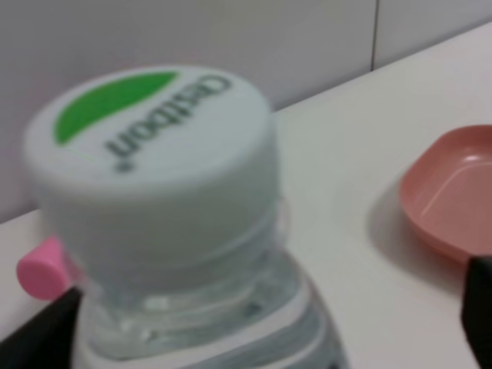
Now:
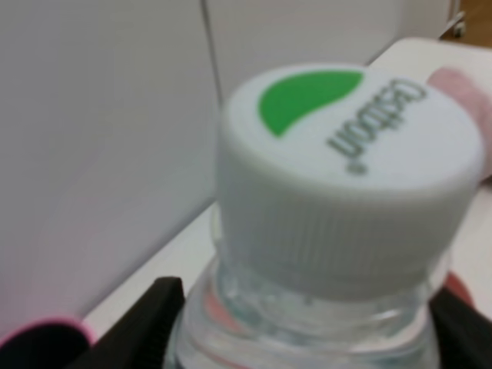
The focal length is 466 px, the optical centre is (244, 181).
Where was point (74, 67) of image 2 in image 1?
out of view
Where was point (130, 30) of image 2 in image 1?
out of view
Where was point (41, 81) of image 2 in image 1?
out of view
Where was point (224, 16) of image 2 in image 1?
out of view
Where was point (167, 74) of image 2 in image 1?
out of view
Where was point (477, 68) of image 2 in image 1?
out of view
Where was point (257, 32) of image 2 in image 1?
out of view
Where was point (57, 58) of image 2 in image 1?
out of view
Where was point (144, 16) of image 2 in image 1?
out of view
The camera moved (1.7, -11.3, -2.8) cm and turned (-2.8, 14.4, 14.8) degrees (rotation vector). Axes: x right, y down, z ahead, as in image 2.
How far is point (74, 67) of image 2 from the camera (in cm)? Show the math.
In image 1: out of view, so can't triangulate
Estimated depth ~ 33.8 cm
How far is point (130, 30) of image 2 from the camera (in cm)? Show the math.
In image 1: out of view, so can't triangulate
Estimated depth ~ 36.3 cm
